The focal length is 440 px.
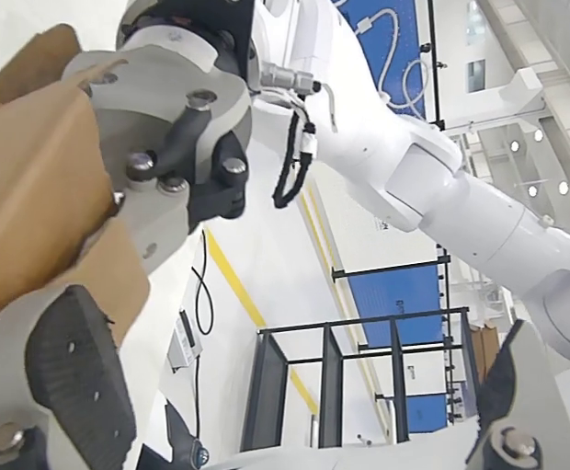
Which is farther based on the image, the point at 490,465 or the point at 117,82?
the point at 117,82

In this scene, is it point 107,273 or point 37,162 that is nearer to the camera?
point 37,162

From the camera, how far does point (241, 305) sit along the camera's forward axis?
2241 mm

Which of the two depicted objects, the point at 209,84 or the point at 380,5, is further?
the point at 380,5

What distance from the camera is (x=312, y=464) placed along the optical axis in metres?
0.524

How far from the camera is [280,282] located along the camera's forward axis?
2.852 meters

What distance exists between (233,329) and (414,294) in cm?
238.7

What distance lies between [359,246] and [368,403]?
154.3cm

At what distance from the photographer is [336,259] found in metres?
4.076

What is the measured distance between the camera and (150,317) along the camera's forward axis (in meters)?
0.500

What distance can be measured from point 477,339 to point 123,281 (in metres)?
2.033

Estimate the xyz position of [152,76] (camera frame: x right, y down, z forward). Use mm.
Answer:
(-50, -60, 176)

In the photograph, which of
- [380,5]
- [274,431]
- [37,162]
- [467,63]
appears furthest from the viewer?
[467,63]

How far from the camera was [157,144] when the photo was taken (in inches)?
6.56

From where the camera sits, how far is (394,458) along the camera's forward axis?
1.558ft

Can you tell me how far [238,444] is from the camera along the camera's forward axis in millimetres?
1925

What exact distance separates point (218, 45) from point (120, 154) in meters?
0.078

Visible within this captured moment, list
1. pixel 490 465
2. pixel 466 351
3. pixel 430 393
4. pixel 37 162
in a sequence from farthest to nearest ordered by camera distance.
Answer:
1. pixel 430 393
2. pixel 466 351
3. pixel 37 162
4. pixel 490 465

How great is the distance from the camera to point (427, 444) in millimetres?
469

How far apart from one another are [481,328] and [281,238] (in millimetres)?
1476

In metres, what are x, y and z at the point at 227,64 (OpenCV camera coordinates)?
(-0.026, -0.078, 0.214)

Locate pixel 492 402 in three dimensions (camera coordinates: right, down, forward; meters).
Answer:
(0.049, 0.039, 0.098)

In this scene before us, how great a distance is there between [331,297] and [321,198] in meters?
0.896
